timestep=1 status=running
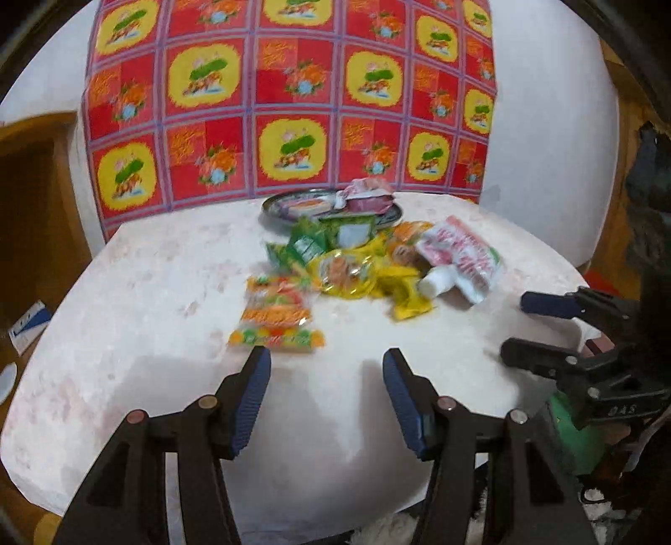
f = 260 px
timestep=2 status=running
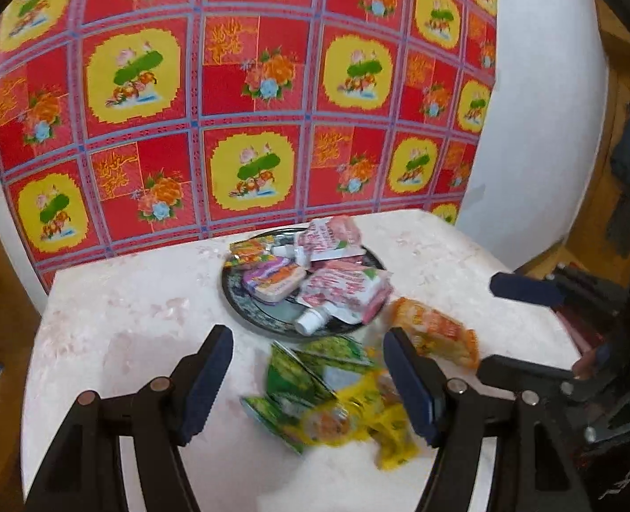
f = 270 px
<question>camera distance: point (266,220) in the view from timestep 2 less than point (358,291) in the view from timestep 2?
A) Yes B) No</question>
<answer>B)</answer>
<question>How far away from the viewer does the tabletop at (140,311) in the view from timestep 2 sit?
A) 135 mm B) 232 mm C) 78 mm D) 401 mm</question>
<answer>B)</answer>
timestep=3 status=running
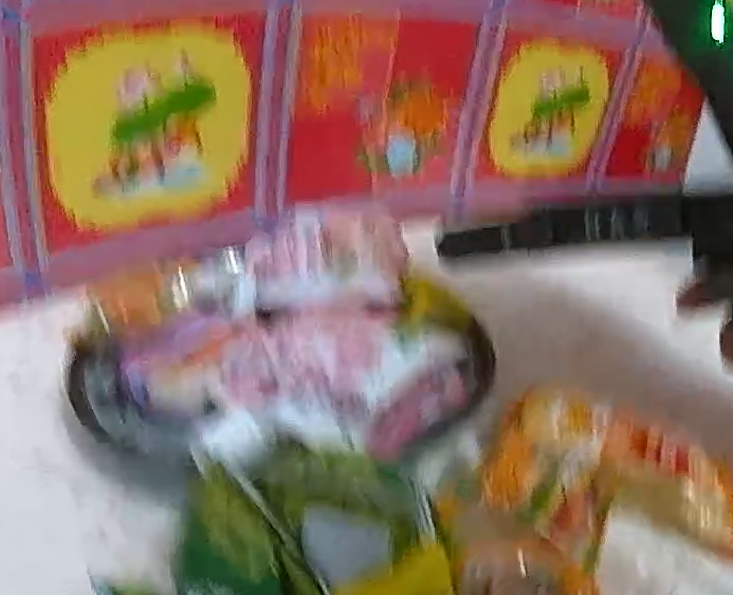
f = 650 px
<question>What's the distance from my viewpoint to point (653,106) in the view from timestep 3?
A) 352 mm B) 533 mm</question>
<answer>B)</answer>
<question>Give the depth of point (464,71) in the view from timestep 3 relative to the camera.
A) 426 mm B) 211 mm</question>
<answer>A)</answer>
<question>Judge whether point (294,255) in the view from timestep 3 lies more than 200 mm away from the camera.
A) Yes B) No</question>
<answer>A)</answer>
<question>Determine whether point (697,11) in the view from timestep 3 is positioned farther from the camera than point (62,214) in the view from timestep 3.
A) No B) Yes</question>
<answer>A)</answer>
